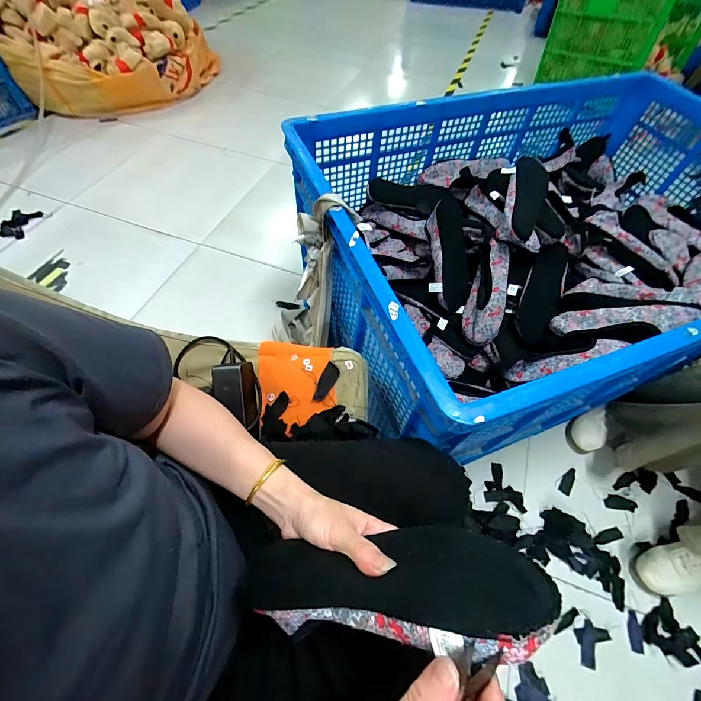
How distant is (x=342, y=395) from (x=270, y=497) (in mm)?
197

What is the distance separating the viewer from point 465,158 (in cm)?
88.7

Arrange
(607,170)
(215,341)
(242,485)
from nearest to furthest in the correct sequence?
(242,485), (215,341), (607,170)

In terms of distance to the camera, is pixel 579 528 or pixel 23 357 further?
pixel 579 528

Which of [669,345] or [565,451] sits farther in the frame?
[565,451]

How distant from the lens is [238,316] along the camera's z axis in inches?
52.50

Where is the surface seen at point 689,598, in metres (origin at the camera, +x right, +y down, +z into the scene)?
(0.749, 0.549, 0.745)

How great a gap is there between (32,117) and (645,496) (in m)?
2.91

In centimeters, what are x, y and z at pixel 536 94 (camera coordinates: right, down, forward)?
(47.5, -65.4, 86.1)

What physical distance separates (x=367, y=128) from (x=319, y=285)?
1.189 feet

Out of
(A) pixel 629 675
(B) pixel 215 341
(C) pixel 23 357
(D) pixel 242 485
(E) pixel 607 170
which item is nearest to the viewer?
(C) pixel 23 357

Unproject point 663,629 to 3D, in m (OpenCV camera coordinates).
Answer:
(0.659, 0.588, 0.710)

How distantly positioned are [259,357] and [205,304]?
2.892 feet

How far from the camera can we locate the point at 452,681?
19.9cm

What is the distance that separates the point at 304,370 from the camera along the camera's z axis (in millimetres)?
521

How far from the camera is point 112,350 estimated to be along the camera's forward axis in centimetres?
28.2

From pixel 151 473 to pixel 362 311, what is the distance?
35.8 cm

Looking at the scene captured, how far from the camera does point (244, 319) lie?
133.5 cm

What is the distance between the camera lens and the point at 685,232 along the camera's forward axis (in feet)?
2.99

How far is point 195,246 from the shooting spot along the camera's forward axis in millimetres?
1211

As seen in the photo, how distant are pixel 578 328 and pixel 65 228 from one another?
1.69 metres

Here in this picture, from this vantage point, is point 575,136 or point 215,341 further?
point 575,136

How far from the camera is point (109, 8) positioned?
177.0cm
